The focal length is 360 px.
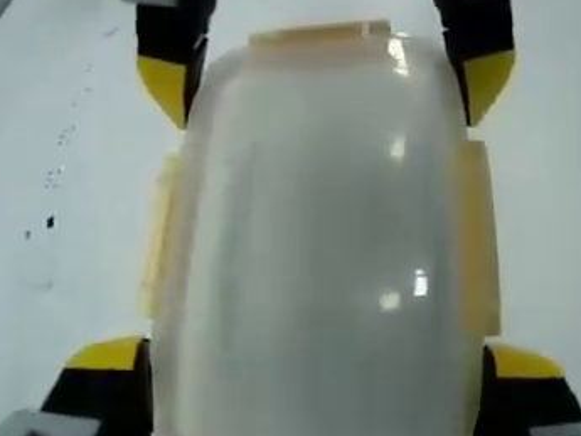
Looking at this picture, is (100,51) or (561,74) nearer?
(561,74)

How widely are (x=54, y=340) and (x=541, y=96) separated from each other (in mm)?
373

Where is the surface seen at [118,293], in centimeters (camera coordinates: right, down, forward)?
(-11.0, 5.0, 20.7)

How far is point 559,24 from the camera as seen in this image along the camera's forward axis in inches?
7.06

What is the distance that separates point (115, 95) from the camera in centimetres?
26.7

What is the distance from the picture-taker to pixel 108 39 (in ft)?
1.001

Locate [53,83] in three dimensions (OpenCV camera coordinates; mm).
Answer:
(-272, -141, 315)

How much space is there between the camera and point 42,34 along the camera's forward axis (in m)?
0.382

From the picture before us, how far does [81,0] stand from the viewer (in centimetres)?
37.5

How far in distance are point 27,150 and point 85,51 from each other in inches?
4.89

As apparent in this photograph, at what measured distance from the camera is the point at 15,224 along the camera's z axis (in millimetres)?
262

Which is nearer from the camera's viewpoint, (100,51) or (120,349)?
(120,349)

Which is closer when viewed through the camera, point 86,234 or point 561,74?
point 561,74

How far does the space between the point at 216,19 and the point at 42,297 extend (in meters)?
0.268

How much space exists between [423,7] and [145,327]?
0.936ft

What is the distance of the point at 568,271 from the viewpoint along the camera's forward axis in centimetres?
14.0

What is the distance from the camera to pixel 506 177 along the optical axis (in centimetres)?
16.5
